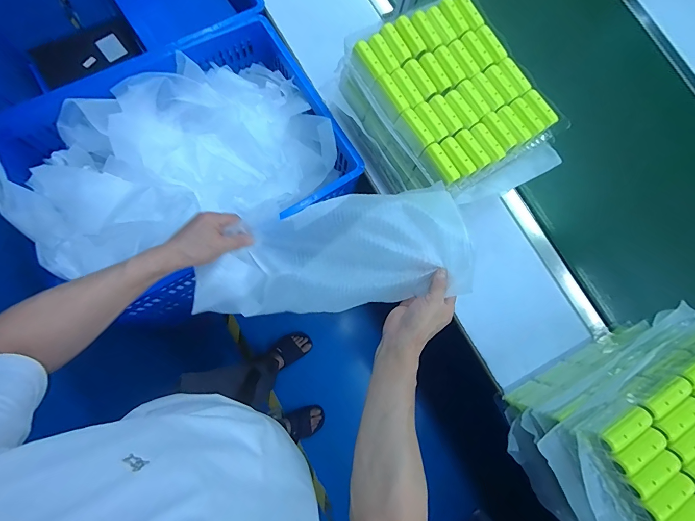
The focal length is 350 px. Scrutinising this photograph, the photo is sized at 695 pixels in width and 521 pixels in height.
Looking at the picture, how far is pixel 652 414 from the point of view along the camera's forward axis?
47.8 cm

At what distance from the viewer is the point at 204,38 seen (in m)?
0.82

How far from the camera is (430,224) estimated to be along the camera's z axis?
1.663ft

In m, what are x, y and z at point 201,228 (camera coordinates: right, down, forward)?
(-0.218, -0.048, 0.520)

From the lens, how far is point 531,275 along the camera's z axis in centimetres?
81.2

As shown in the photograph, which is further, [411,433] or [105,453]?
[411,433]

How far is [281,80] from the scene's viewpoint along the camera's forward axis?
0.83m

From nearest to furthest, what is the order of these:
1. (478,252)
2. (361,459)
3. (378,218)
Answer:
(361,459) < (378,218) < (478,252)

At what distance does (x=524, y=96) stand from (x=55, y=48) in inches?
51.76

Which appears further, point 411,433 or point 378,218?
point 378,218

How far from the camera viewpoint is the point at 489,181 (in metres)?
0.62

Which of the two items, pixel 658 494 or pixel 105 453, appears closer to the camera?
pixel 105 453

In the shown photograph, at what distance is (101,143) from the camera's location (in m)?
0.81

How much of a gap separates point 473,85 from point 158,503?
0.73m

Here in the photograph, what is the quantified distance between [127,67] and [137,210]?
0.35 m

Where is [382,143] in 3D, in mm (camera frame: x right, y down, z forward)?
(71, -238, 706)

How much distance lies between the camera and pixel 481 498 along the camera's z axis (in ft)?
4.53

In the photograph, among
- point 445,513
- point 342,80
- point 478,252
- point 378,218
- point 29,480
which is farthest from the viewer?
point 445,513

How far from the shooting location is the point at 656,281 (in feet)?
5.01

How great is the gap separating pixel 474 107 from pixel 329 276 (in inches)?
15.97

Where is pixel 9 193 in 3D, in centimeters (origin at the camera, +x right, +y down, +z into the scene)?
(-61.5, -12.1, 63.4)

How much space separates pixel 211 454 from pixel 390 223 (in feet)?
1.19

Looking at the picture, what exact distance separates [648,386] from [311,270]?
53.1cm
